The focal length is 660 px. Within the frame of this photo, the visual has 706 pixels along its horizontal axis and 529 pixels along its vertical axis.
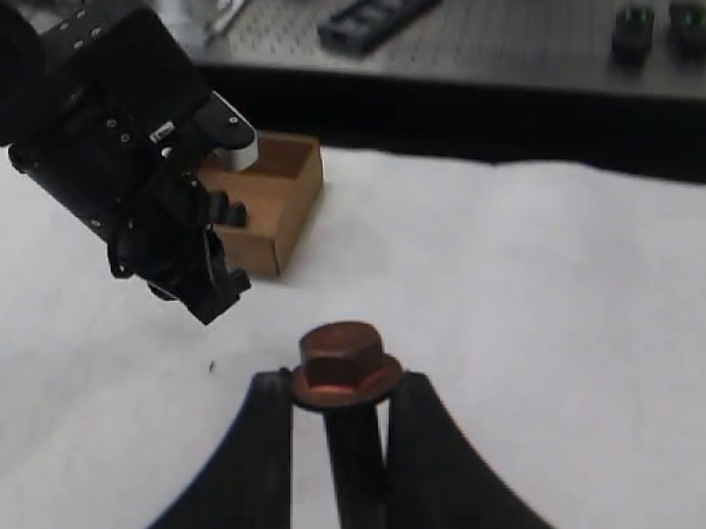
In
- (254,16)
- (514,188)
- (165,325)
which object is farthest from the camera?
(254,16)

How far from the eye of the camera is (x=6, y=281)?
1.987ft

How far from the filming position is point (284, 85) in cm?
76.8

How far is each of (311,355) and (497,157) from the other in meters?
0.650

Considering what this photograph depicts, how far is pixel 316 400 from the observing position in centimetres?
11.1

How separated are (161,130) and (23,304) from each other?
0.303m

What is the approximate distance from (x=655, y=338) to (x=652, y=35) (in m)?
0.379

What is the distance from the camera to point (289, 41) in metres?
0.796

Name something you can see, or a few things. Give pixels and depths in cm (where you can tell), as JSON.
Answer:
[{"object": "cardboard box", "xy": [281, 211]}, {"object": "bolt", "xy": [347, 365], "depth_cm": 11.1}]

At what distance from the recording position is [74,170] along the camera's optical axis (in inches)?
13.48

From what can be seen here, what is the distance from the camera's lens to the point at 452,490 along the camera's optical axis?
0.082 metres

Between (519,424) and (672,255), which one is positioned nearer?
(519,424)

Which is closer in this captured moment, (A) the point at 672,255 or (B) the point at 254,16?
(A) the point at 672,255

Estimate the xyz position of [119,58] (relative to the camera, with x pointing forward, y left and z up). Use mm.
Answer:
(333, 120, 106)

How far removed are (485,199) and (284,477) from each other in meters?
0.579

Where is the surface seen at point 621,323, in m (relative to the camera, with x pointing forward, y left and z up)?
(0.540, -0.214, -0.046)

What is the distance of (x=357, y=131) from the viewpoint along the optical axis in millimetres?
775

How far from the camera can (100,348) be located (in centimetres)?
54.2
